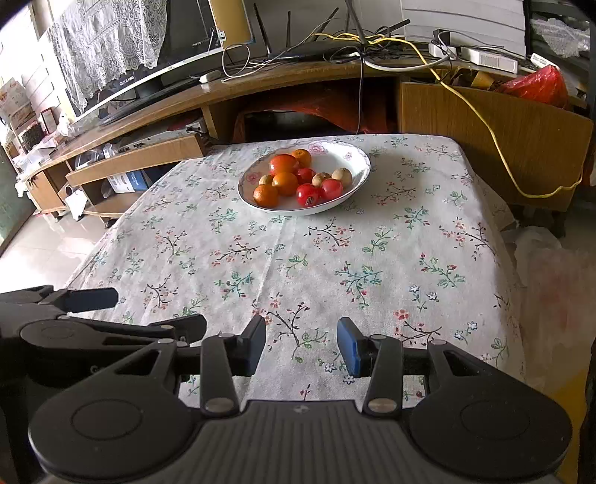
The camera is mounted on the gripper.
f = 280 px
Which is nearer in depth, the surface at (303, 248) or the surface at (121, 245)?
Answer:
The surface at (303, 248)
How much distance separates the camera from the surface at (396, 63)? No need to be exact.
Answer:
0.40 metres
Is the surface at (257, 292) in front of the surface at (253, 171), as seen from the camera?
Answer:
Yep
